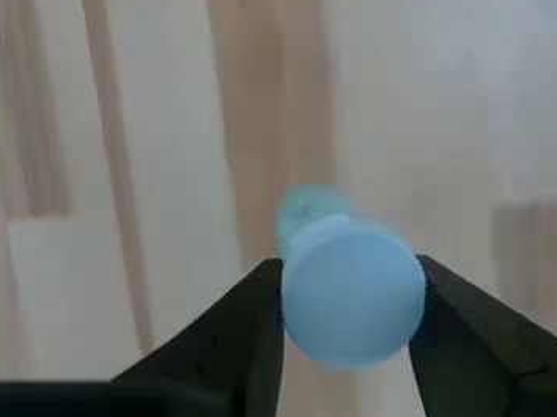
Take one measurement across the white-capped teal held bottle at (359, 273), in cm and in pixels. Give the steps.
Actual size ≈ 2.4 cm
Edges: (283, 280), (422, 268)
Size in the image = √((422 − 283)² + (280 − 268)²) = 140 px
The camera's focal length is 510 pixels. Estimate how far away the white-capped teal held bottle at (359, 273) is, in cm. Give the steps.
Distance from the camera = focal length × actual size ÷ size in the image = 510 × 2.4 ÷ 140 = 8.7 cm
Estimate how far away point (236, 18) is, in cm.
17.1
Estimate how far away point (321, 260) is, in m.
0.084
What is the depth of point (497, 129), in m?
0.170
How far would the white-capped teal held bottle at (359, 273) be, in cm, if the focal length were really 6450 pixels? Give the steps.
Distance from the camera = focal length × actual size ÷ size in the image = 6450 × 2.4 ÷ 140 = 110.6 cm
